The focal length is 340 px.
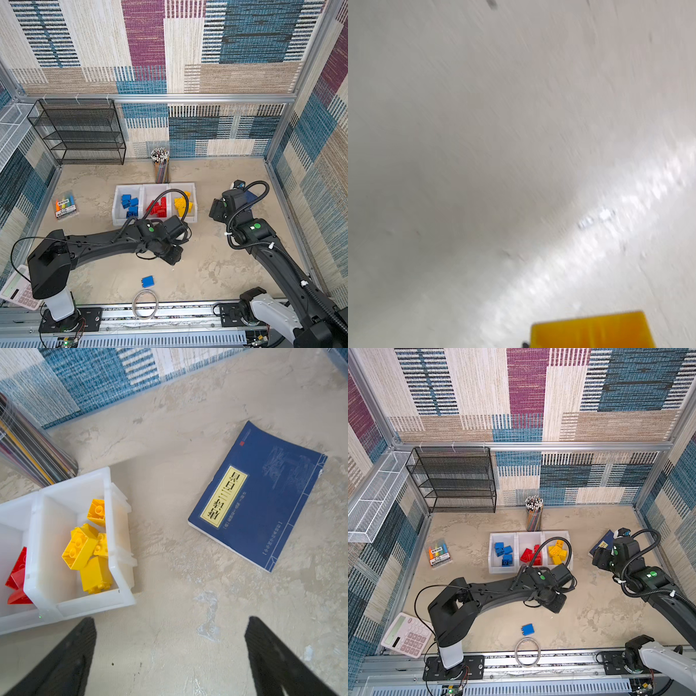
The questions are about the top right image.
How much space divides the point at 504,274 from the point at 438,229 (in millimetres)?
32

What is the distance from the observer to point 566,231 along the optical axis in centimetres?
14.7

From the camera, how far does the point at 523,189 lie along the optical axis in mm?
145

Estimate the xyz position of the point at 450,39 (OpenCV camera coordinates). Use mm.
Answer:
(-24, -47, 136)

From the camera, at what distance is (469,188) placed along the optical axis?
0.14 meters

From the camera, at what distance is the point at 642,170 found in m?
0.14

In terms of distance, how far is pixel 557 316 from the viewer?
0.15 meters

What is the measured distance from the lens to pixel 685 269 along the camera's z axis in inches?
5.92

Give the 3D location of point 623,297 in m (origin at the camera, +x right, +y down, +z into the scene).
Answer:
(0.048, 0.054, 0.152)

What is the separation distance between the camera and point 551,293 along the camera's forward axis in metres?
0.15

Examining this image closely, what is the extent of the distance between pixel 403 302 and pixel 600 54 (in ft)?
0.41

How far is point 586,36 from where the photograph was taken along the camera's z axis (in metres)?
0.13

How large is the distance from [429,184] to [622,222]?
8.1 centimetres

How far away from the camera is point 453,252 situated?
0.490 ft

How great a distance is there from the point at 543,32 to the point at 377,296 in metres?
0.12

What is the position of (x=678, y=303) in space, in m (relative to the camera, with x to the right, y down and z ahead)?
(0.076, 0.059, 0.153)

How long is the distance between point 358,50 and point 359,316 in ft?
0.32
